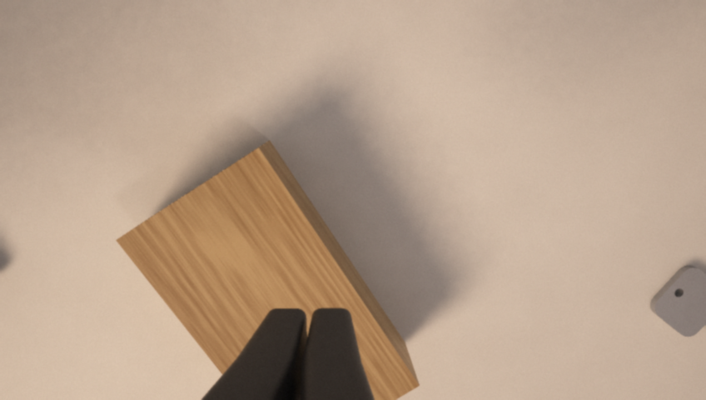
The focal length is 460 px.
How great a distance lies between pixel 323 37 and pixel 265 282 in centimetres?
9.0

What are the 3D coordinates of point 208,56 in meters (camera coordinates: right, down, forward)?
(-0.053, -0.052, 0.167)

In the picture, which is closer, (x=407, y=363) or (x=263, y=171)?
(x=263, y=171)

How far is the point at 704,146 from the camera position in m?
0.186

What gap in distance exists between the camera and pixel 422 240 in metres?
0.187

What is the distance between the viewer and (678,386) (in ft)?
0.686

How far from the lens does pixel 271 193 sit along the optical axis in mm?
149

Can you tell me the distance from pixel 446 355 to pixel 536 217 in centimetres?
7.0

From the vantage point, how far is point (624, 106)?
18.1 cm

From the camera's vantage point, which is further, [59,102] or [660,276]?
[660,276]

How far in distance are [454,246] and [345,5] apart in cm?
10.2

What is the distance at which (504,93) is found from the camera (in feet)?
0.580

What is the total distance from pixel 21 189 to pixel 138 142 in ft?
0.157

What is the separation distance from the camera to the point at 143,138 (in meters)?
0.172

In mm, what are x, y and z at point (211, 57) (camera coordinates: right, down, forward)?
(-52, -52, 168)

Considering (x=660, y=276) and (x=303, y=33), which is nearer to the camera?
(x=303, y=33)

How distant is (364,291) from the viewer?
17.4cm
